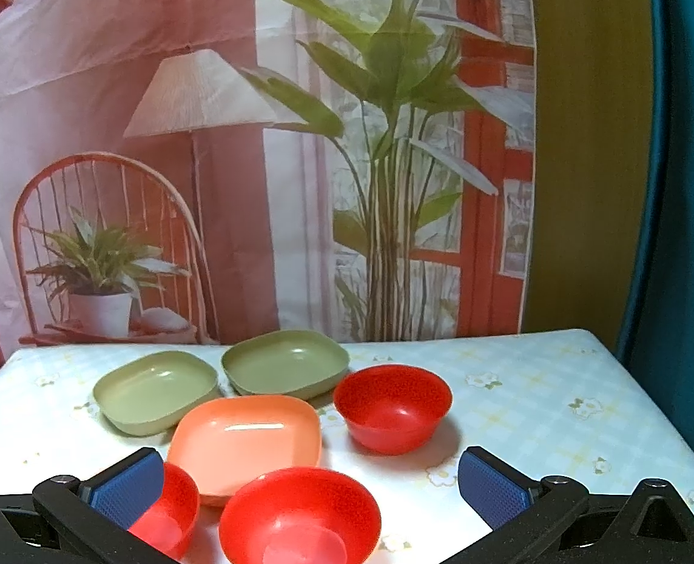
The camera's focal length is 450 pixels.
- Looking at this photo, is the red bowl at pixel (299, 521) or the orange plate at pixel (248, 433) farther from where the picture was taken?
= orange plate
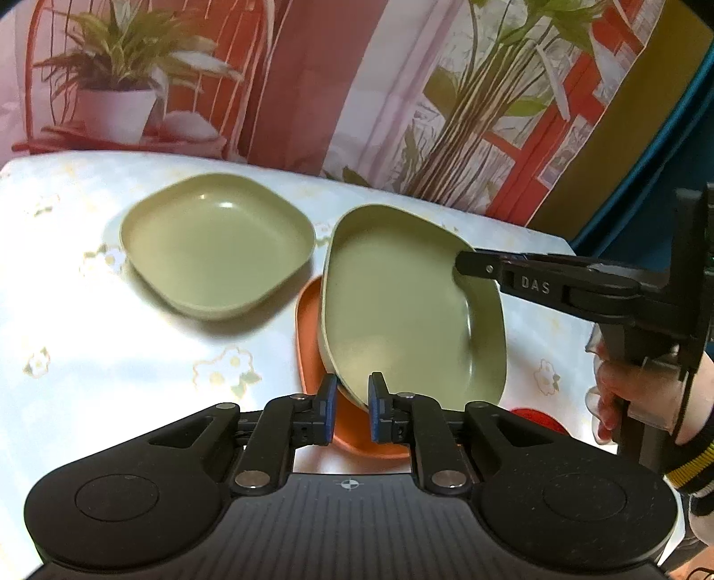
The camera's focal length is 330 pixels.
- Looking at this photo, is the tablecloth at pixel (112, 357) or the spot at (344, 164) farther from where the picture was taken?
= spot at (344, 164)
